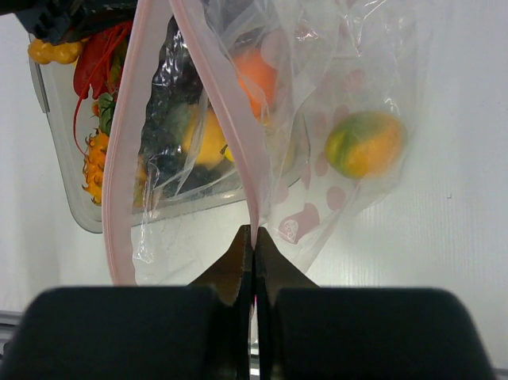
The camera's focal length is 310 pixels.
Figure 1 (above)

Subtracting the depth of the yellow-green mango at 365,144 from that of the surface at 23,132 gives 15 cm.
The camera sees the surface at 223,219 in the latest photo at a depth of 41 cm.
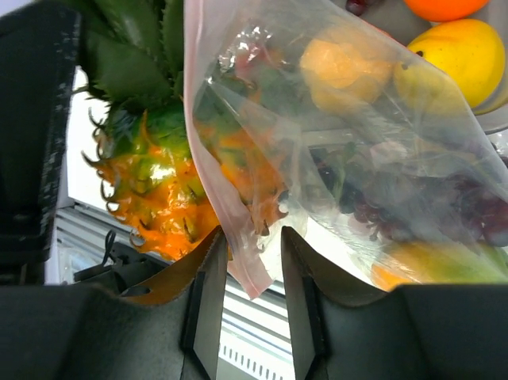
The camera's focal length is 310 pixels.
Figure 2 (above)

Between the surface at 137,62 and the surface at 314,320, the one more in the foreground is the surface at 314,320.
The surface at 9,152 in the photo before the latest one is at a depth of 52 cm.
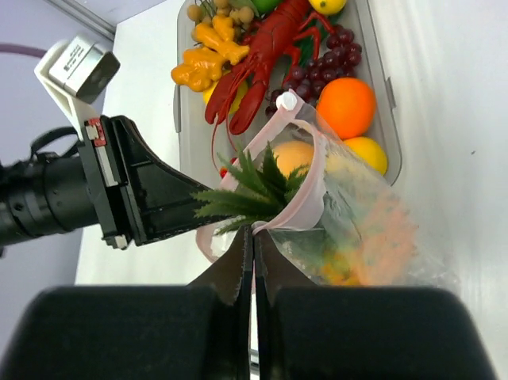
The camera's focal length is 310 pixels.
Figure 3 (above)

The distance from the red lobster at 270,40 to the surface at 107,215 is 35 cm.
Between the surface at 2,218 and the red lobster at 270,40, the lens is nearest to the surface at 2,218.
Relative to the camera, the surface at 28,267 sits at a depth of 69 cm.
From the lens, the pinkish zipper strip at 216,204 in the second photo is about 13 cm away.
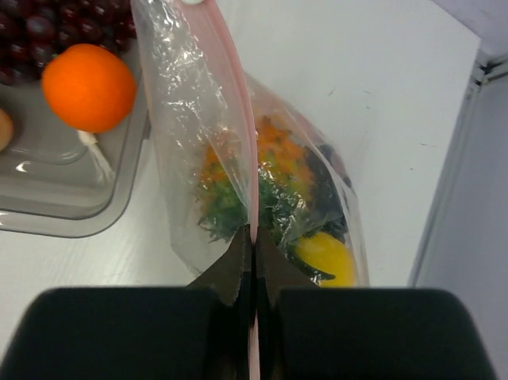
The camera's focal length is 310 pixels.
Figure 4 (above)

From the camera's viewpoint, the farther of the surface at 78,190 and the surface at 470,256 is the surface at 470,256.
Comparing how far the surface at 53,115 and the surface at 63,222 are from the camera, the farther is the surface at 53,115.
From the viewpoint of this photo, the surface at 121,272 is 33 cm away.
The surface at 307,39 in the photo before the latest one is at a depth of 48 cm.
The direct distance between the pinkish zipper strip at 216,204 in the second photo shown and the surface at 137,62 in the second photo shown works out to 6 cm.
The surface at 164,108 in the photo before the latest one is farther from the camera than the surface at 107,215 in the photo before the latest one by 45 cm.
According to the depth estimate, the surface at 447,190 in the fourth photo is 52 cm from the camera.
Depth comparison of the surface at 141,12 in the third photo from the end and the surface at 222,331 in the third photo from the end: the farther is the surface at 222,331 in the third photo from the end.
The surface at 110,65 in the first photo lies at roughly 37 cm from the camera.
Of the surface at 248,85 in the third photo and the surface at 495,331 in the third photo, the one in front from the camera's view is the surface at 495,331 in the third photo.
